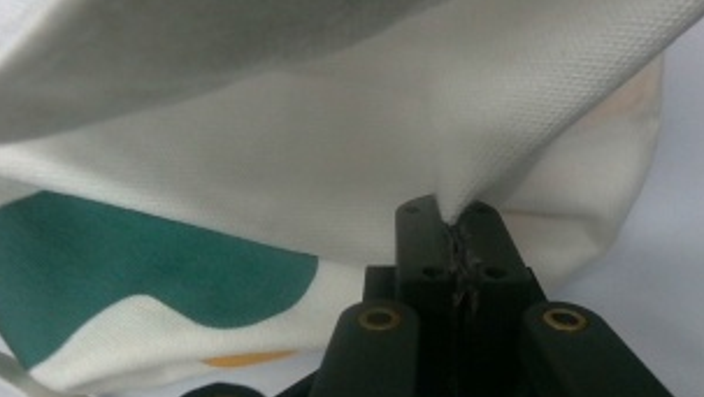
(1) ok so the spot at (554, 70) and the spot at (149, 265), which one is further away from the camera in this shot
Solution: The spot at (149, 265).
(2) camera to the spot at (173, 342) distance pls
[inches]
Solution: Approx. 6.4 inches.
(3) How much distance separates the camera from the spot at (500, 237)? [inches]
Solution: Approx. 3.7 inches.
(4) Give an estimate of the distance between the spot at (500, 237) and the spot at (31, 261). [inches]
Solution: Approx. 5.9 inches.
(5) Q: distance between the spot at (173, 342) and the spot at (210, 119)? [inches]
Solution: Approx. 2.8 inches.
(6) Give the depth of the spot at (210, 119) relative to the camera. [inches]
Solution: Approx. 6.5 inches.
